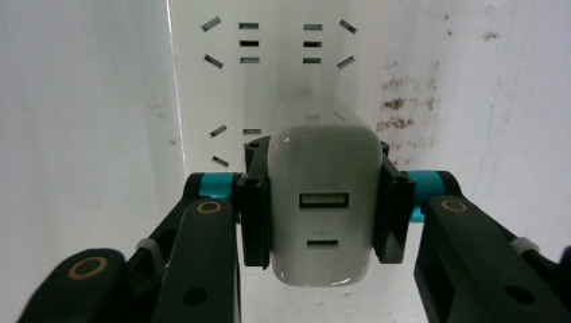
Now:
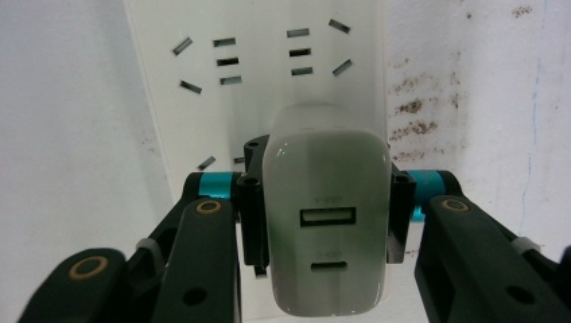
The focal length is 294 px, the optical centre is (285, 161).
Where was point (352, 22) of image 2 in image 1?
[358, 24]
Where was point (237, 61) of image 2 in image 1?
[258, 44]
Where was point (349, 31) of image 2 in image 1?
[355, 32]
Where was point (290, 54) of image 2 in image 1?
[303, 44]
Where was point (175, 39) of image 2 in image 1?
[206, 17]
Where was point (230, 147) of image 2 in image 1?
[241, 120]
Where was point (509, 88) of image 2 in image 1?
[474, 98]
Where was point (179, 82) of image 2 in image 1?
[204, 56]
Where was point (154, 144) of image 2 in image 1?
[163, 110]
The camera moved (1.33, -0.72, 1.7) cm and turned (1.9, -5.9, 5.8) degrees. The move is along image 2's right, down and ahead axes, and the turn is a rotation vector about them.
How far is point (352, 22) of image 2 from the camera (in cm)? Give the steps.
Match in image 1: (358, 24)
Lens distortion: small
With the camera's turn undone = (358, 24) rotated by (-1.9, 5.9, -5.8) degrees = (375, 24)
Shift in x = 375 - 352 = 23 px
Pixels from centre = 375 - 285 = 90 px
Depth = (focal length × move right - pixels from centre × move ahead) / shift = (294 × 1.33 - 90 × 1.7) / 23 = (391.02 - 153) / 23 = 238.02 / 23 = 10.3 cm
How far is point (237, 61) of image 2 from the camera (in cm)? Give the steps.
Match in image 1: (258, 44)
Lens distortion: small
With the camera's turn undone = (258, 44) rotated by (-1.9, 5.9, -5.8) degrees = (277, 58)
Shift in x = 277 - 237 = 40 px
Pixels from centre = 277 - 285 = -8 px
Depth = (focal length × move right - pixels from centre × move ahead) / shift = (294 × 1.33 - (-8) × 1.7) / 40 = (391.02 - (-13.6)) / 40 = 404.62 / 40 = 10.1 cm
